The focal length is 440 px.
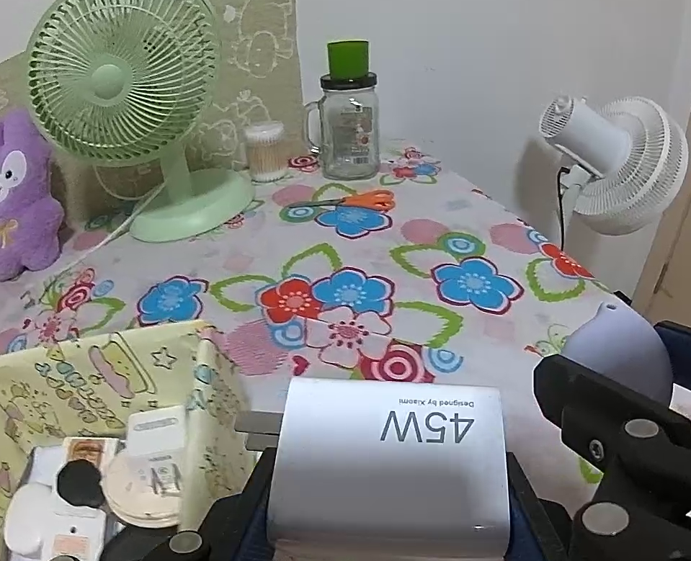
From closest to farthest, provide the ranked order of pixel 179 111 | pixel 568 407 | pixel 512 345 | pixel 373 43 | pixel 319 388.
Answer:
1. pixel 568 407
2. pixel 319 388
3. pixel 512 345
4. pixel 179 111
5. pixel 373 43

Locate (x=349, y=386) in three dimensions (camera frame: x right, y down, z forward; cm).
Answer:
(0.1, 2.7, 11.1)

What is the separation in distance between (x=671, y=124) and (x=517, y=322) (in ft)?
1.92

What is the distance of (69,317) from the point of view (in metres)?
0.41

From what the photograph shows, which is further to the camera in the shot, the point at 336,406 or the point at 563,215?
the point at 563,215

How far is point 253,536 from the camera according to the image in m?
0.08

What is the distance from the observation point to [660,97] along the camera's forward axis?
85.8cm

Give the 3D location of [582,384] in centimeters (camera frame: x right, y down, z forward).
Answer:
(5.6, 2.4, 9.2)

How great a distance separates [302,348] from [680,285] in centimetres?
127.7

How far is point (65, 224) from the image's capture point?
586 millimetres

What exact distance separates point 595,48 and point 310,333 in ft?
2.84

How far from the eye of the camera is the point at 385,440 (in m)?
0.10

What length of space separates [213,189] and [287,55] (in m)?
0.23

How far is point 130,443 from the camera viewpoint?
0.21 metres

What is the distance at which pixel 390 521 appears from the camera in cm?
8.5

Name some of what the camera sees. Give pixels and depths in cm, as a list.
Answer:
- yellow box (208, 395): 19.2 cm
- white charger (392, 467): 9.4 cm

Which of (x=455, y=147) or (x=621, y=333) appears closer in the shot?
(x=621, y=333)

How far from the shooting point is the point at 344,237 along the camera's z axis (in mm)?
469
